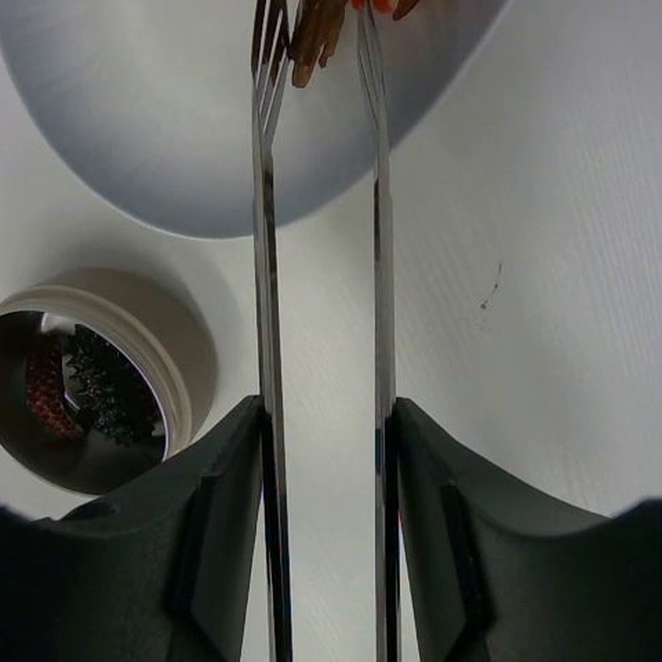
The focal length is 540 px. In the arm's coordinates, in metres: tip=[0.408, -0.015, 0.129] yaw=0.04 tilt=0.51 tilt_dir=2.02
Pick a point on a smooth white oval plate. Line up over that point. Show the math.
Smooth white oval plate: at (133, 86)
Going straight down, the gripper lands at: (382, 283)
Gap right in the picture ≈ -0.109 m
Gap up in the picture ≈ 0.085 m
Picture right, in the arm's axes = (cos(yaw), sin(yaw)) = (cos(0.04), sin(0.04)) = (0.999, 0.040)
Picture up, in the arm's axes = (-sin(yaw), cos(yaw)) = (-0.040, 0.999)
Move = gap right · picture right + gap up · picture up = -0.109 · (0.999, 0.040) + 0.085 · (-0.040, 0.999) = (-0.112, 0.081) m
Target = tip + move = (0.408, -0.015) + (-0.112, 0.081) = (0.296, 0.066) m
Length of the move = √((-0.112)² + 0.081²) = 0.138 m
Lined up to begin with (within 0.02 m)? 0.138 ≥ 0.02, so no
